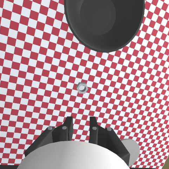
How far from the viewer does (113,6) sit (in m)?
0.213

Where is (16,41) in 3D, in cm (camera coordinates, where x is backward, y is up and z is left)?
(-20.1, 6.7, 10.6)

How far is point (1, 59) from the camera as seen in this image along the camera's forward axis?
8.01 inches

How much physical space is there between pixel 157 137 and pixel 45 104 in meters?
0.298

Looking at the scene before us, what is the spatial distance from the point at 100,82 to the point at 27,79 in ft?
0.440

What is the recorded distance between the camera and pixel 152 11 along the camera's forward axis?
0.233m

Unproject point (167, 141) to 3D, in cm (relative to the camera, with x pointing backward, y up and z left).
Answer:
(-34.2, -15.5, -22.7)

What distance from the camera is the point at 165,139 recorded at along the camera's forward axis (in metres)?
0.338

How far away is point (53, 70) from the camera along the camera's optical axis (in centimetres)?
22.5

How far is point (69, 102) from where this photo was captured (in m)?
0.249

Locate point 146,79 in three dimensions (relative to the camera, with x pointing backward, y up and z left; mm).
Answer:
(-271, 12, -134)

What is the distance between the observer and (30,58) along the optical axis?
212 millimetres

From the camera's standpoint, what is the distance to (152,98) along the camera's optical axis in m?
0.289

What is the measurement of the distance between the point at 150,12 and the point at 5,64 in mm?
269

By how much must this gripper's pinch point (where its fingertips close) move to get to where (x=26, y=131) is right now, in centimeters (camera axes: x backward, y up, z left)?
(-8.6, -3.9, 10.7)

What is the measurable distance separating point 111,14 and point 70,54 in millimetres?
96

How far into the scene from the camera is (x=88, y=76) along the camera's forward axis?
0.795 feet

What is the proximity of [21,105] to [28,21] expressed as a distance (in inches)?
5.56

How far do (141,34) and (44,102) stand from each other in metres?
0.225
